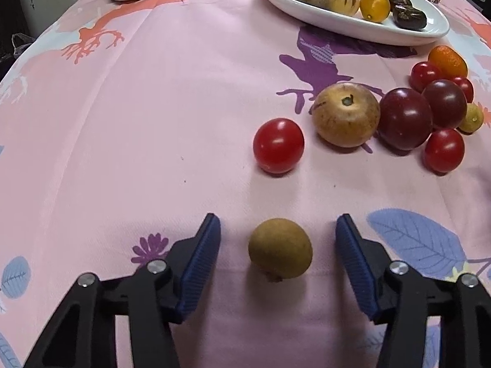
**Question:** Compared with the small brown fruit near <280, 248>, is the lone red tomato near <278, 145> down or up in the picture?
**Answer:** Up.

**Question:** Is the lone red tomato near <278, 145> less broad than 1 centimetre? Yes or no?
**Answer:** No.

